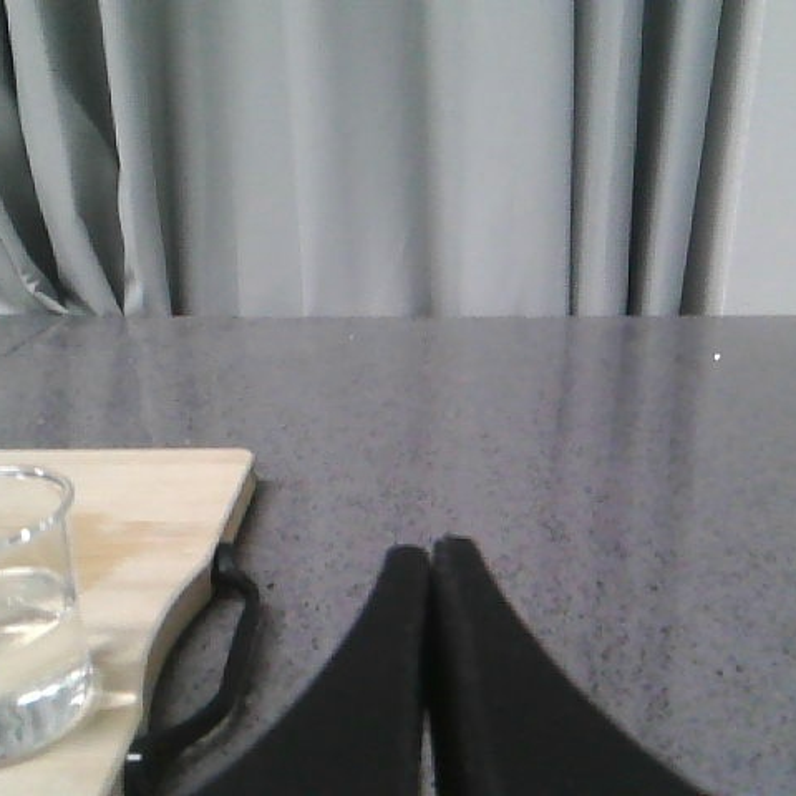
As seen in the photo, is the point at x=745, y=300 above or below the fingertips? above
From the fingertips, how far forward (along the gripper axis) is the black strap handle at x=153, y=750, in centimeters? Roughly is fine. 7
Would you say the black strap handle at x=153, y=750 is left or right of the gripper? left
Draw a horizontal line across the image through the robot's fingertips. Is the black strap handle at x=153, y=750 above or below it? below
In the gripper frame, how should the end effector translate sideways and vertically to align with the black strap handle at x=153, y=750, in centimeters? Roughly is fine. 7 left, 10 down
